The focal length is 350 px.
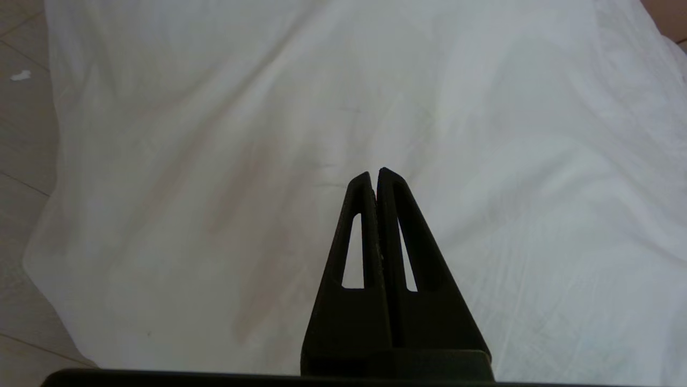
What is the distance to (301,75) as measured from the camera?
18.5 centimetres

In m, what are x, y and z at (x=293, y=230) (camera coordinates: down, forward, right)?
(0.019, 0.217, -0.032)

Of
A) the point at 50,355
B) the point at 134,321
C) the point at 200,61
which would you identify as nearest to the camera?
the point at 200,61

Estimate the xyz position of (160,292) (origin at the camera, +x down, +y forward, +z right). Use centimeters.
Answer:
(6.3, 23.7, -12.6)

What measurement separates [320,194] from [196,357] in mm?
150

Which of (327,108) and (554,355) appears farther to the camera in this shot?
(554,355)

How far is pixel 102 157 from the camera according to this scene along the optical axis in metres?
0.22

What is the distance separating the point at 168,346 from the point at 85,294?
8.0cm

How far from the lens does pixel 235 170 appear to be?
0.20 m

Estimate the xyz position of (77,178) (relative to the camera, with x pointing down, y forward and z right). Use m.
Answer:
(-0.014, 0.233, -0.180)

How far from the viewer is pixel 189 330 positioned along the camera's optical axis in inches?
9.51

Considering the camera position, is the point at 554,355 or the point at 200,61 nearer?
the point at 200,61

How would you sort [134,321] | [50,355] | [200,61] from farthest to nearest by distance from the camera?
1. [50,355]
2. [134,321]
3. [200,61]

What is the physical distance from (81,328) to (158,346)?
88 mm

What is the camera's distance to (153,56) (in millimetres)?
193

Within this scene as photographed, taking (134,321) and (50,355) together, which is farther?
(50,355)

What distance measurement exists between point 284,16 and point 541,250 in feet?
0.86

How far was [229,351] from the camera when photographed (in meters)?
0.24

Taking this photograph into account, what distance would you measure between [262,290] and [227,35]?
15.3 centimetres

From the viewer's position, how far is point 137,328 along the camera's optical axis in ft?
0.82

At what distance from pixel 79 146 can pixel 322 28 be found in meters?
0.18

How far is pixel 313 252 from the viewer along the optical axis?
0.22 meters

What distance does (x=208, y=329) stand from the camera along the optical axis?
239 millimetres
